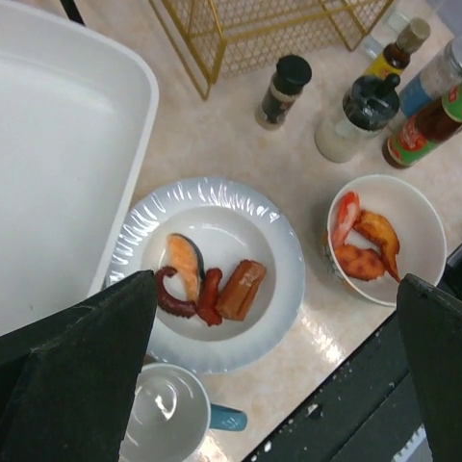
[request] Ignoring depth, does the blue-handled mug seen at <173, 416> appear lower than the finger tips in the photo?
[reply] yes
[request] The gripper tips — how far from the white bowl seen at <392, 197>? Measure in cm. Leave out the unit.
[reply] 40.6
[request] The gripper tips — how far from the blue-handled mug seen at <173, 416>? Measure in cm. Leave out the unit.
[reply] 26.4
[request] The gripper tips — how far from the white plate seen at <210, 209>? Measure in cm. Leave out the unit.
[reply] 32.9
